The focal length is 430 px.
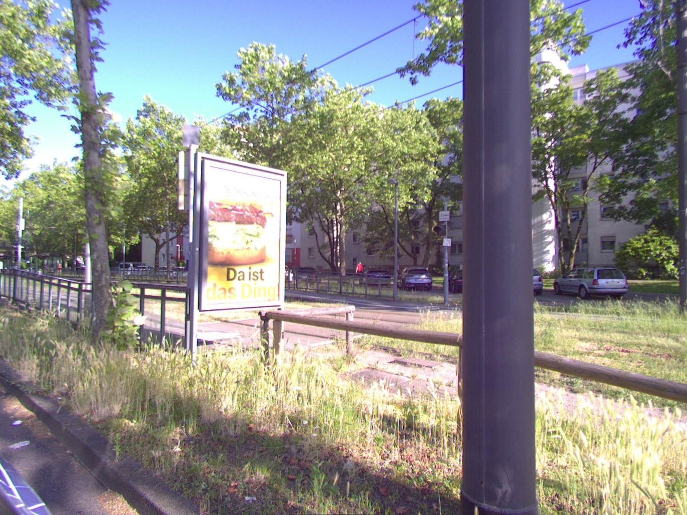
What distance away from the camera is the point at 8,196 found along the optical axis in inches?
2470

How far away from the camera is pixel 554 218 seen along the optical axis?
3769 cm

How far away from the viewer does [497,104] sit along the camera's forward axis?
1943 mm

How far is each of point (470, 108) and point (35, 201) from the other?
2284 inches

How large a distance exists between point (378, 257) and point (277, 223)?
4617 centimetres

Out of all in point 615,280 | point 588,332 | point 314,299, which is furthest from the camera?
point 615,280

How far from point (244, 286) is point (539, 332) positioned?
555 cm

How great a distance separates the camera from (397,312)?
13.2m

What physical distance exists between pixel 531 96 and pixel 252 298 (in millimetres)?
4604

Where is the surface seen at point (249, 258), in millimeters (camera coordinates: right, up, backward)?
(-1277, -18, -5814)

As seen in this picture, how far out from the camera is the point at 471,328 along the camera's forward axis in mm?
8729

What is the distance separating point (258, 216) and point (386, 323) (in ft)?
17.5

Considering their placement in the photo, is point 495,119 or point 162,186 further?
point 162,186

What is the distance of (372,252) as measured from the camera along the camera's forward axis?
4722 centimetres

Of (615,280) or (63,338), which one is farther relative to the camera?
(615,280)

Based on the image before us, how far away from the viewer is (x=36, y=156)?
2420 cm

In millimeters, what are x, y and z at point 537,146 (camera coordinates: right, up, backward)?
(881, 489, -1951)

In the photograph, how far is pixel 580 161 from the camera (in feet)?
91.1

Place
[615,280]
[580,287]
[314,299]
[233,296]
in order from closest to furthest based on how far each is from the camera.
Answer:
[233,296]
[314,299]
[615,280]
[580,287]

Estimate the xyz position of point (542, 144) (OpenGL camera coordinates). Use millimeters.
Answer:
(915, 508, -1982)

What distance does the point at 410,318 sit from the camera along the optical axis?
11686 mm

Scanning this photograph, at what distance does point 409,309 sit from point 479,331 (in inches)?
211

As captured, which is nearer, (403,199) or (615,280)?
(615,280)
